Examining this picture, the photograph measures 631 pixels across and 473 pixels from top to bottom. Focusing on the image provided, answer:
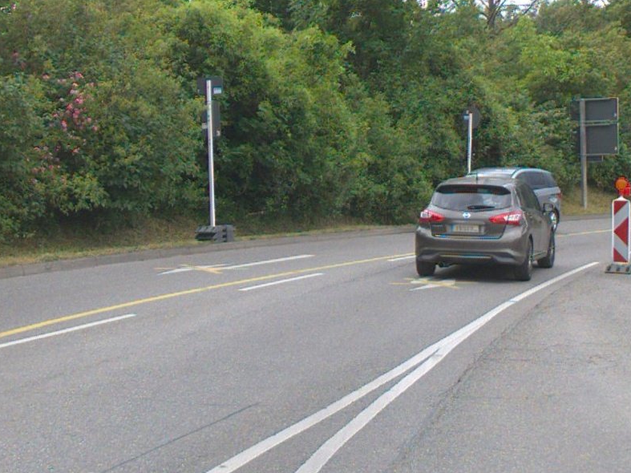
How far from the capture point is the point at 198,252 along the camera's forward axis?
23773mm

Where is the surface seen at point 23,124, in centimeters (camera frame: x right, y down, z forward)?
(-475, -174, 2104)

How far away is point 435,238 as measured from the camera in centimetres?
1941

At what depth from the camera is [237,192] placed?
28853mm

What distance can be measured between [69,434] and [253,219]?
853 inches

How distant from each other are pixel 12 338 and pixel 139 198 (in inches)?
456

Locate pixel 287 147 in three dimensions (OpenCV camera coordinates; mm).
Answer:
(-618, -1893, 28607)

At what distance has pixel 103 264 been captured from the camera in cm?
2079

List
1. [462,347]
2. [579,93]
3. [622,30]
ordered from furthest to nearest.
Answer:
[622,30] > [579,93] > [462,347]

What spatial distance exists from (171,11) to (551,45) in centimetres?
2025

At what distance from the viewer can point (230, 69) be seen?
88.9 ft

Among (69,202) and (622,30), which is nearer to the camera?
(69,202)

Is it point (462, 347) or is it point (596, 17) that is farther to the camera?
point (596, 17)

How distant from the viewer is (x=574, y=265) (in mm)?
23028

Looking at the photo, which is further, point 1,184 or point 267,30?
point 267,30

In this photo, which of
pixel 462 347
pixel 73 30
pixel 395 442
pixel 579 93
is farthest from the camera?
pixel 579 93

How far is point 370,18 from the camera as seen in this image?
37.3 m

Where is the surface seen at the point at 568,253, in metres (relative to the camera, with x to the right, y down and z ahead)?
(5.11, 0.33, 26.10)

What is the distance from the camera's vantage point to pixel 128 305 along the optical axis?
15439mm

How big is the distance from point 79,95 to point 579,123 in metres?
25.2

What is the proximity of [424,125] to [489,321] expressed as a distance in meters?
21.4

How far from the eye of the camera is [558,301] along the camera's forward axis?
16867 millimetres

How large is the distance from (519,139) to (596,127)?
190 inches
